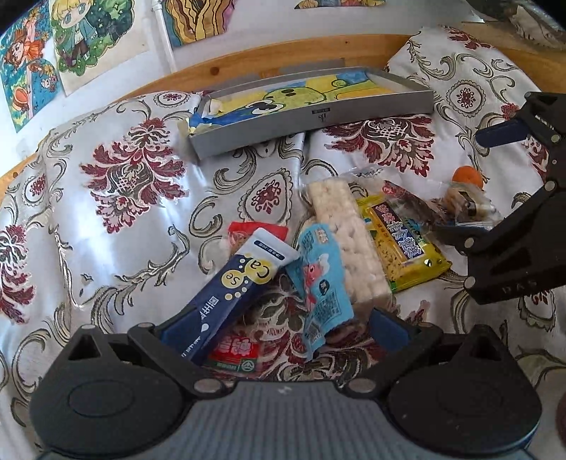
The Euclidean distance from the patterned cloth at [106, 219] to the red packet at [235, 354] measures 21.2 cm.
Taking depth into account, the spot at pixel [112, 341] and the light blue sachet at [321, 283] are 12.4 cm apart.
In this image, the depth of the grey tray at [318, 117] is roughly 30.1 cm.
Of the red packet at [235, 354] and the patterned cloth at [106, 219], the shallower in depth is the red packet.
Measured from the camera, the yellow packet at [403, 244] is 19.8 cm away.
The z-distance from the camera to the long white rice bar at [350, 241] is 19.2 cm.
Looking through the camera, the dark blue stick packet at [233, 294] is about 18.3 cm away.
